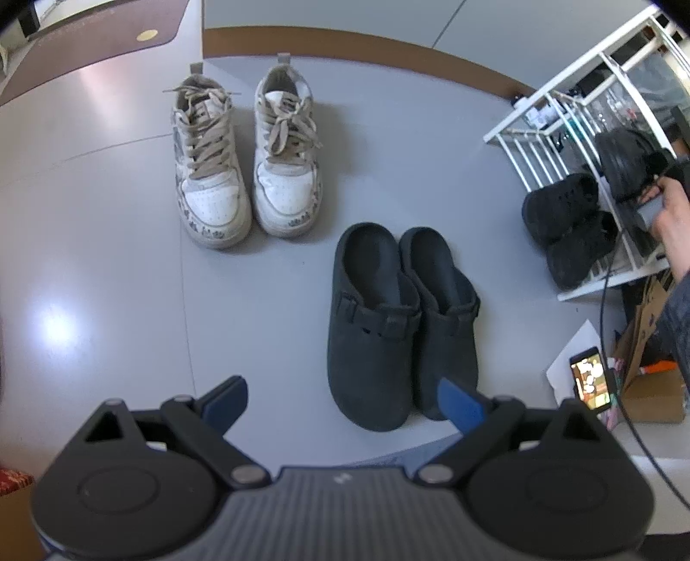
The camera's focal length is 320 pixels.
distance from the phone located at (591, 379) to the rack located at (557, 108) is roughly 59 cm
The z-distance from the camera to the rack located at (557, 108) is 45 cm.
The segment joining the surface at (232, 338) and the surface at (89, 358) has a length of 23 cm.
Of the two, the surface at (263, 317) and the phone located at (591, 379), the one nearest the camera is the surface at (263, 317).
The surface at (360, 190) is at a depth of 52 cm.
In this photo, of the surface at (293, 245) and the surface at (480, 156), the one closer to the camera is the surface at (293, 245).
The camera is separated from the surface at (89, 358) by 35 cm.
